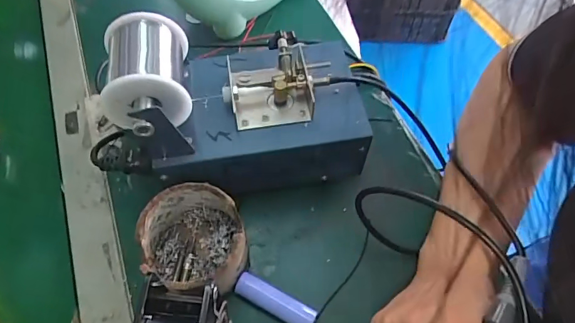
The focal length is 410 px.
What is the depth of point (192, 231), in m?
0.30
